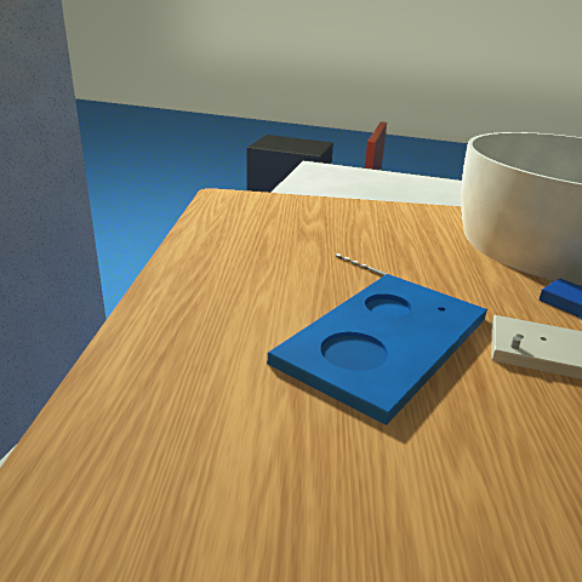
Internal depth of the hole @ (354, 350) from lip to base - 3 millimetres
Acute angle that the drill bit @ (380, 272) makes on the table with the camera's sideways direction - 43 deg
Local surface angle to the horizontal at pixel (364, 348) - 0 deg
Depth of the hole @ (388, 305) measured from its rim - 5 millimetres
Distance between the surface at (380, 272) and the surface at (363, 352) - 122 millimetres
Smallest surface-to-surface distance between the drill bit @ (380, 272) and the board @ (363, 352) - 6 millimetres
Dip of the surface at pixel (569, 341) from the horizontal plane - 0 deg
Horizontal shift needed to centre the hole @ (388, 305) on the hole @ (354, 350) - 65 millimetres
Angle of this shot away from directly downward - 62 deg
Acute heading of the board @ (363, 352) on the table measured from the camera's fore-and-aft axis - 37 deg
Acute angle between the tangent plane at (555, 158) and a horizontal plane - 87 deg
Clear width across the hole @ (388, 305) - 33 millimetres
